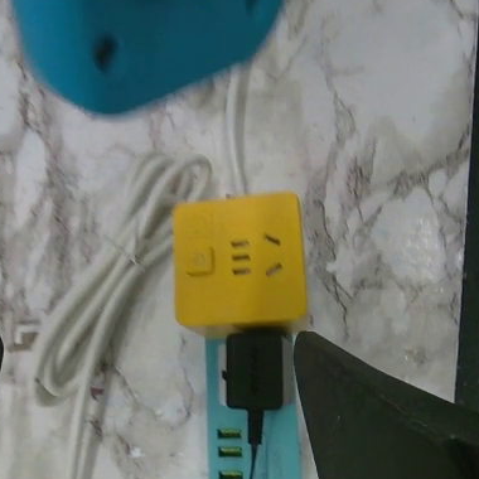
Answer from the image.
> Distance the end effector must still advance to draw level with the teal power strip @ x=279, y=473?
About 8 millimeters along the axis.
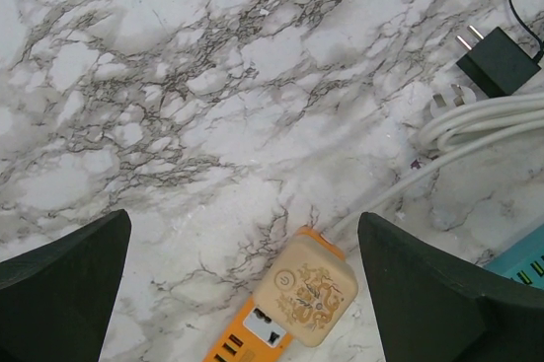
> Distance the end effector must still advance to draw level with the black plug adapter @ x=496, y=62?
About 180 millimeters along the axis.
